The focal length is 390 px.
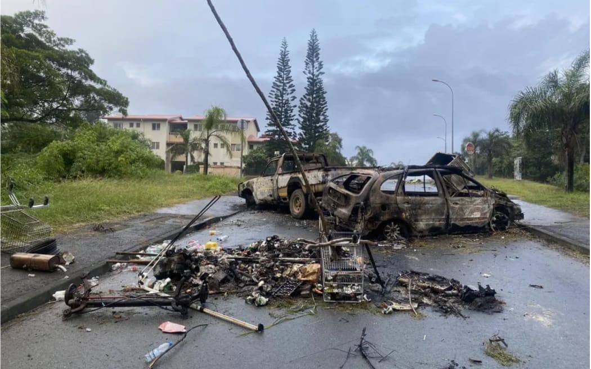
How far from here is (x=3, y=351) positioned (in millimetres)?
3340

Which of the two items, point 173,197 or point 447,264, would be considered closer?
point 447,264

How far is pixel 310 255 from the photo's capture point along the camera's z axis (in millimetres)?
5848

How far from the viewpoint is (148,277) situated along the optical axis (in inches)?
212

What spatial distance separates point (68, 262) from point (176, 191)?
13.6 meters

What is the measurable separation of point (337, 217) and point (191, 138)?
37.4 m

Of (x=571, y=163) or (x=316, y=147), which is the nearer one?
(x=571, y=163)

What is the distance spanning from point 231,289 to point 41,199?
31.2 feet

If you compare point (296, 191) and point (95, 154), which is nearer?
point (296, 191)

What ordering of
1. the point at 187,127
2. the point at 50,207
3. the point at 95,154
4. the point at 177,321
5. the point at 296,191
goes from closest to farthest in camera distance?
the point at 177,321 → the point at 50,207 → the point at 296,191 → the point at 95,154 → the point at 187,127

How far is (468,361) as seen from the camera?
10.4 ft

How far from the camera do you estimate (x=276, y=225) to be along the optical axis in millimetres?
10227

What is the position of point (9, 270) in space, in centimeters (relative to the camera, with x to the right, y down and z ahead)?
(-387, 116, 526)

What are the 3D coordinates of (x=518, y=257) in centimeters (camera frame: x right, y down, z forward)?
(385, 127, 673)

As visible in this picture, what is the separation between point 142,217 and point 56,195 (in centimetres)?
392

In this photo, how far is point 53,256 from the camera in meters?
5.29

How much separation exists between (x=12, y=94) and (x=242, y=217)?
536 inches

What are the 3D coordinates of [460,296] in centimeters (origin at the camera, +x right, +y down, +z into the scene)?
(193, 132, 456)

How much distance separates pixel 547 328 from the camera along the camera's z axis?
12.6 ft

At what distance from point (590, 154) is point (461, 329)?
19328mm

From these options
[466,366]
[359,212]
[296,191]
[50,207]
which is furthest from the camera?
[296,191]

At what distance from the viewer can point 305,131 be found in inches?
1729

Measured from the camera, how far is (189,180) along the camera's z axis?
86.5 feet
